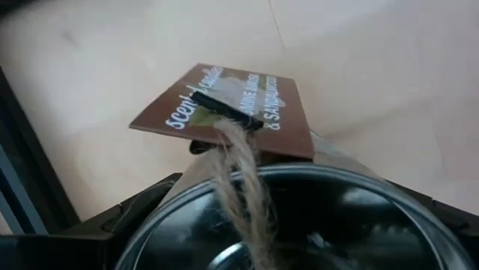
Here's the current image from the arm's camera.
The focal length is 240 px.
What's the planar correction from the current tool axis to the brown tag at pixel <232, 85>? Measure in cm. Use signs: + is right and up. (-1.4, 4.2)
